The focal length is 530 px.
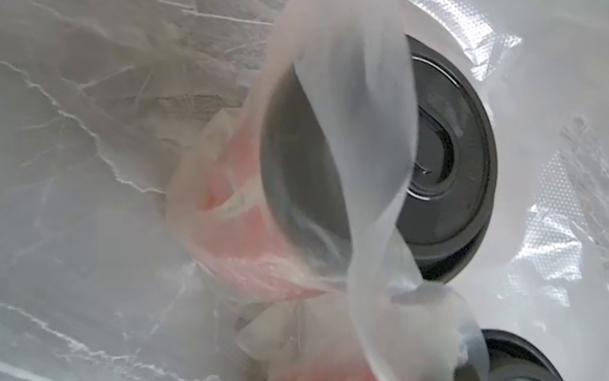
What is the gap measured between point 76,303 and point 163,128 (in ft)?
0.30

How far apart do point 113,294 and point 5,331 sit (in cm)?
4.2

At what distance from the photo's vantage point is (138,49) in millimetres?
332

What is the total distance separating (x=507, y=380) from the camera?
17.2 centimetres

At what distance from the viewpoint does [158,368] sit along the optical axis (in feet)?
1.02

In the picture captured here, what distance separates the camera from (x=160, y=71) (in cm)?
33.5

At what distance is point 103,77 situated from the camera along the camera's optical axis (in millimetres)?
322

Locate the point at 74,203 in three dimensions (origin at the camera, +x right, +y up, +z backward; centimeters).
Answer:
(-10.8, -0.3, -30.8)

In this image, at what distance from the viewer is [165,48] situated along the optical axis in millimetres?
337

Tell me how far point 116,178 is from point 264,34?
0.12 m

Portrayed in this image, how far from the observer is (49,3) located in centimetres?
31.8

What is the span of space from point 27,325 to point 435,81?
0.22 m

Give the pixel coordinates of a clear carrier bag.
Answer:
(364, 140)

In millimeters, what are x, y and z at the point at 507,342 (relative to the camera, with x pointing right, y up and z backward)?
(71, -50, -182)

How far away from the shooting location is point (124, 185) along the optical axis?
31.8 centimetres
